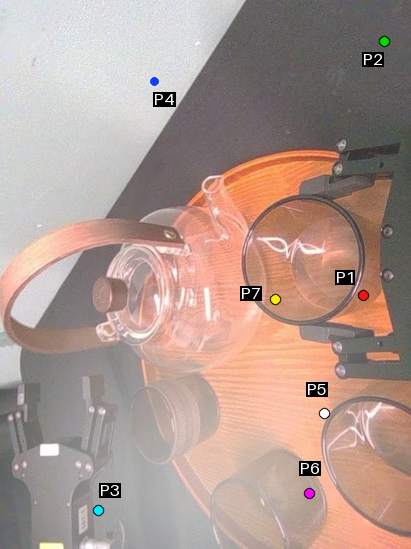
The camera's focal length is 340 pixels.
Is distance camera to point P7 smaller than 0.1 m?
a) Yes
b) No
b
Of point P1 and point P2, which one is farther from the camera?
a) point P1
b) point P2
b
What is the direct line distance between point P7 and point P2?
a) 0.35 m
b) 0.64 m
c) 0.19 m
c
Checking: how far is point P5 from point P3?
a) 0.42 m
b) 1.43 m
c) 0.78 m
a
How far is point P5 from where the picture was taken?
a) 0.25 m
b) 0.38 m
a
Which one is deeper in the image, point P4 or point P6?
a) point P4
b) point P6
a
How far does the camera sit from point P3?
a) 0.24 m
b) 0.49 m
b
